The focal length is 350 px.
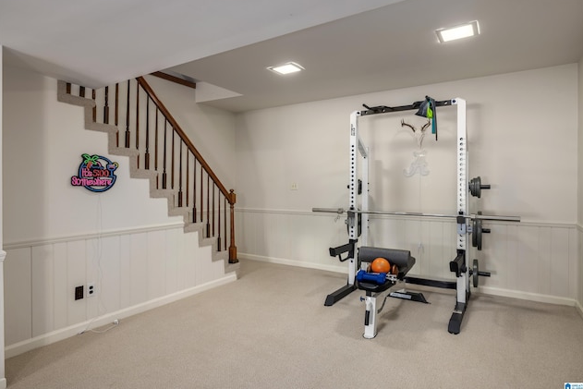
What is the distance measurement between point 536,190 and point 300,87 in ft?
9.63

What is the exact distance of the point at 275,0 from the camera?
1.77 m

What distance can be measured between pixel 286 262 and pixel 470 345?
124 inches

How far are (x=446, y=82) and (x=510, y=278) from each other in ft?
7.83

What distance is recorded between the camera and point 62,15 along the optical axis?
6.31 ft

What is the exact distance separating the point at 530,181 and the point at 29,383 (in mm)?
4769

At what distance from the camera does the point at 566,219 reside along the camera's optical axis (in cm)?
369

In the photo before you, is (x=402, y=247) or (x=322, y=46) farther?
(x=402, y=247)

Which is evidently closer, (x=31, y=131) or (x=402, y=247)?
(x=31, y=131)

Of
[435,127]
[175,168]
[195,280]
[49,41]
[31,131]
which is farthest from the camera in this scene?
[175,168]

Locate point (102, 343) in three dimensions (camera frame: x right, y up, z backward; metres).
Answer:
(-1.53, -1.20, -2.87)

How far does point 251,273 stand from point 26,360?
2.80 meters

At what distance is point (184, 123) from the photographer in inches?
202

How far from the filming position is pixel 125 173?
11.2 feet

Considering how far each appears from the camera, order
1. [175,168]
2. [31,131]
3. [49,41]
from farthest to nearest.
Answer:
[175,168], [31,131], [49,41]

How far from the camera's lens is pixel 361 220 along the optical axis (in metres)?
4.39

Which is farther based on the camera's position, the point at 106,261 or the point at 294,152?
the point at 294,152

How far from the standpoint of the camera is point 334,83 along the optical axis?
4335mm

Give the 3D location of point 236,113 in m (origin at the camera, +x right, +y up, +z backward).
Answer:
(-0.94, 1.38, -6.02)

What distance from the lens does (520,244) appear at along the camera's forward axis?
3.91 metres

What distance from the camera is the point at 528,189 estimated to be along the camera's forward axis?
3854 millimetres

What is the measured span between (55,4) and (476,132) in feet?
13.3

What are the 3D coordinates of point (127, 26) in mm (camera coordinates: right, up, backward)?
(-956, 977, -2058)
